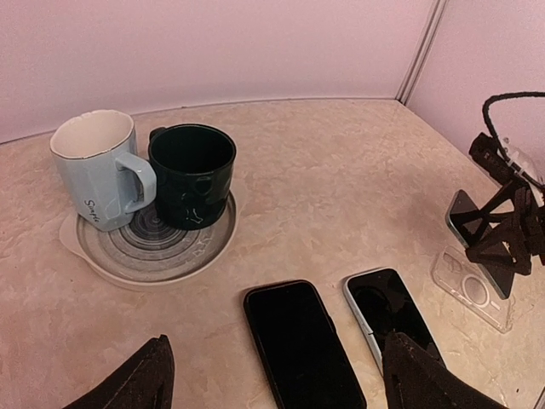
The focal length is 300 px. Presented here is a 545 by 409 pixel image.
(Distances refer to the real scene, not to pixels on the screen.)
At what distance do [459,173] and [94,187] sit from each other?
65.8cm

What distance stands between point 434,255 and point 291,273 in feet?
0.712

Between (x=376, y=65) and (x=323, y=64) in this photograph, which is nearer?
(x=323, y=64)

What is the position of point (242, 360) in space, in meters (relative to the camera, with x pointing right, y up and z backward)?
(-0.028, -0.138, -0.244)

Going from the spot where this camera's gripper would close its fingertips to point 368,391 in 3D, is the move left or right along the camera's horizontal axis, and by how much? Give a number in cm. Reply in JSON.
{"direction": "right", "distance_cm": 8.9}

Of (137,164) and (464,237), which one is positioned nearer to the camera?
(137,164)

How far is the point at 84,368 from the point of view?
201 mm

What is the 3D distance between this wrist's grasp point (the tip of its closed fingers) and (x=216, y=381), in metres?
0.173

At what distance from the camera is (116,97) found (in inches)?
18.71

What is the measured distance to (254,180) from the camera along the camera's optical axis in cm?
41.8

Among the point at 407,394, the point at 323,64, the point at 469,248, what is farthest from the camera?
the point at 323,64

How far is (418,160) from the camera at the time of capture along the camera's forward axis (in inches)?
21.97

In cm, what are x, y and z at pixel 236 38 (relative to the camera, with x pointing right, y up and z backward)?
(-7.0, 31.2, -50.5)

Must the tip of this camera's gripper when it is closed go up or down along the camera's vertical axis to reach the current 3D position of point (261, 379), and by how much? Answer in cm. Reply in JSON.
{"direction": "down", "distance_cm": 10.2}

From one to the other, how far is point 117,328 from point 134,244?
92 millimetres

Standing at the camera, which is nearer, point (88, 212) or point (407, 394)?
point (407, 394)

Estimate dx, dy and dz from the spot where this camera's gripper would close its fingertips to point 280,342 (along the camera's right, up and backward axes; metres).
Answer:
(0.005, -0.074, -0.160)

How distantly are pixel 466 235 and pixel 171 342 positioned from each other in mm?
333

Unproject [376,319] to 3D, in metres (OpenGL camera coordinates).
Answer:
(0.108, -0.119, -0.286)

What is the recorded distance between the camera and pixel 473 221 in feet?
1.017

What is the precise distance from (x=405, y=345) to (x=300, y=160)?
16.09 inches

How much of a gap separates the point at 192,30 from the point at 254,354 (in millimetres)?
504

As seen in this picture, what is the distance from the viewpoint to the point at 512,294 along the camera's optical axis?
349mm

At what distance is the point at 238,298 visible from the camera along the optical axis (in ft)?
0.944

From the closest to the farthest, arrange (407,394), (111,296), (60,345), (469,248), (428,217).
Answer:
(407,394) < (60,345) < (111,296) < (469,248) < (428,217)

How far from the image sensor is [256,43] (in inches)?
20.91

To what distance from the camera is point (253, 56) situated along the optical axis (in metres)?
0.550
